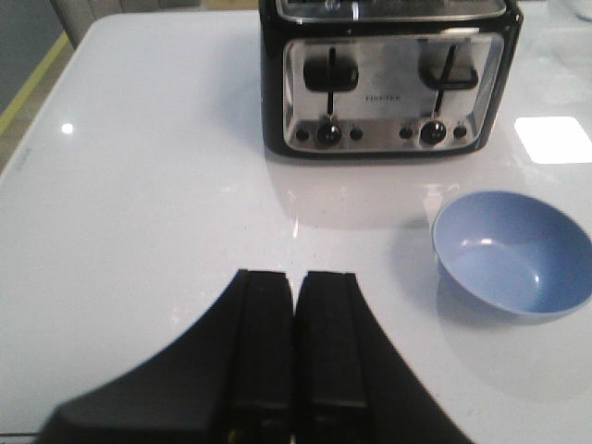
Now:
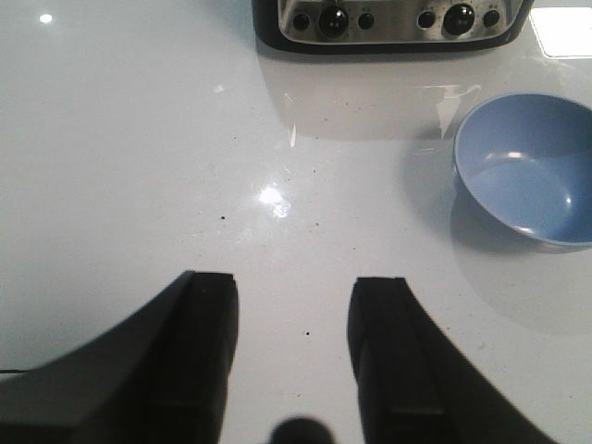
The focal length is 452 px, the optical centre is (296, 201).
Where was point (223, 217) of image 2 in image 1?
hidden
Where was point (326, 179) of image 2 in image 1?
[325, 263]
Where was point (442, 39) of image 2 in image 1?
[420, 148]
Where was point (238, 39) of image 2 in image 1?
[249, 148]
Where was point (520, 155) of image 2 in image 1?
[492, 242]
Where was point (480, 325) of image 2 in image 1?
[467, 393]
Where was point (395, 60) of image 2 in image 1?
[382, 165]
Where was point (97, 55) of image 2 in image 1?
[130, 161]
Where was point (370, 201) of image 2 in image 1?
[364, 281]
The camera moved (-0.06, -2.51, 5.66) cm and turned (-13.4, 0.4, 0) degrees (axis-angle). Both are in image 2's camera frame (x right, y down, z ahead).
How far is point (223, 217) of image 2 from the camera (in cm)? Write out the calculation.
Match in image 1: hidden, so can't triangulate
Estimated depth ≈ 37.6 cm
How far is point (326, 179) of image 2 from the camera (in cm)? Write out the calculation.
Match in image 1: (325, 263)
Lens distortion: small
Without the rotation = (325, 263) rotated by (13.4, -0.4, 0) degrees = (322, 157)
Shift in y = 157 − 179 = -22 px
Pixels from centre = 157 − 201 = -44 px
Depth = (focal length × move down − pixels from centre × move ahead) / shift = (452 × (-2.51) − (-44) × 5.66) / (-22) = (-1134.52 − (-249.04)) / (-22) = -885.48 / (-22) = 40.2 cm
